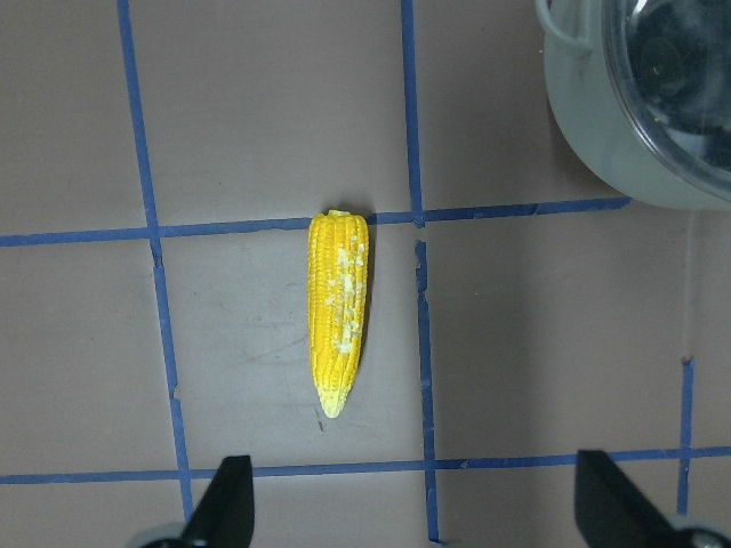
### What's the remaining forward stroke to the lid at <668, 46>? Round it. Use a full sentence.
The lid at <668, 46> lies ahead of the gripper tips, along the gripper axis, by 26 cm.

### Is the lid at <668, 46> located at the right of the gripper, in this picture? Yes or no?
yes

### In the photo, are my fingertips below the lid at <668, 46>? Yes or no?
Yes.

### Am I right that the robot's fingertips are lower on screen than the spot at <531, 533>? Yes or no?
No.

